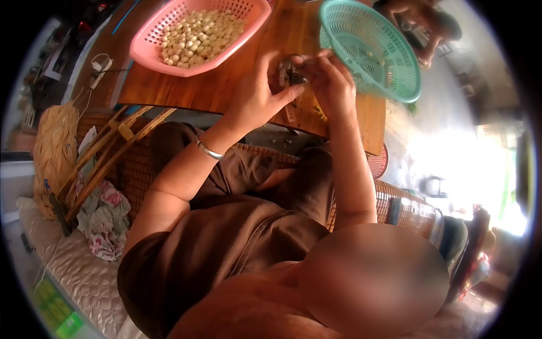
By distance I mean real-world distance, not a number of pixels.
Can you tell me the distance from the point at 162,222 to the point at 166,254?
0.071 metres

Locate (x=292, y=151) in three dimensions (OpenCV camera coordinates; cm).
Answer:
(15.6, -13.4, 97.3)

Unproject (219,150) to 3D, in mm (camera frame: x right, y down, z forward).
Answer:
(-75, -41, 279)

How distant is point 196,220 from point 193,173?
84 millimetres

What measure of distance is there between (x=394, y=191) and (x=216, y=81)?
2.745 ft

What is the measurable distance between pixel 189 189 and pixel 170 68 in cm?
23.4

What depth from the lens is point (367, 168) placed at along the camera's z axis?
0.997 feet

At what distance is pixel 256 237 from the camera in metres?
0.272

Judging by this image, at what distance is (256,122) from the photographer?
0.261 meters

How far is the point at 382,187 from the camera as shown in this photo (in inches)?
24.80

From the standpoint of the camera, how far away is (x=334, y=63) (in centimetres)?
22.6

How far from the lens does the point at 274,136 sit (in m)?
0.986

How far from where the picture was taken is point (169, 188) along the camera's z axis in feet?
0.954

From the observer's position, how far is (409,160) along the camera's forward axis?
1089 mm

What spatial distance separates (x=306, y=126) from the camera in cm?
33.0

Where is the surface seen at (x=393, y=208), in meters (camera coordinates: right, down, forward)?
(0.591, 0.151, 0.625)

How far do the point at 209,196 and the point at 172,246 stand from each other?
271 millimetres

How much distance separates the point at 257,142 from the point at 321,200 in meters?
0.585
